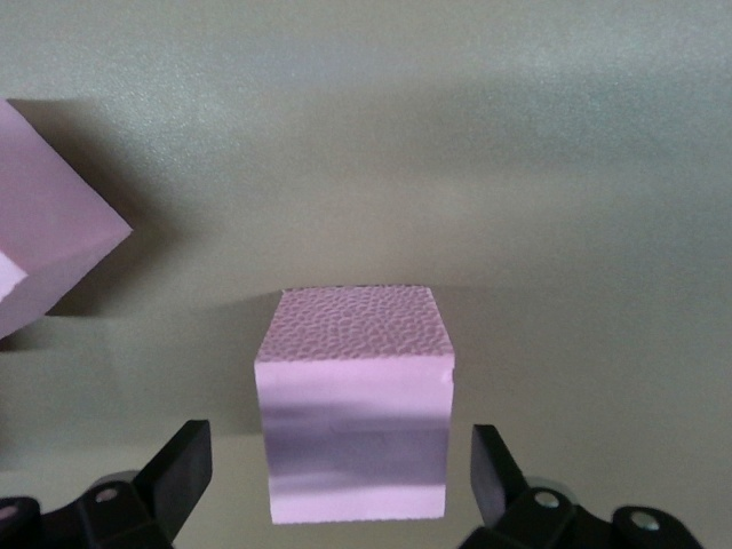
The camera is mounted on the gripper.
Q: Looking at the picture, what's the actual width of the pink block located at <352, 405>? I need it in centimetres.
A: 6
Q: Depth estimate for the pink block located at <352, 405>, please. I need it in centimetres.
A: 14
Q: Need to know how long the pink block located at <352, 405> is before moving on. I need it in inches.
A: 3
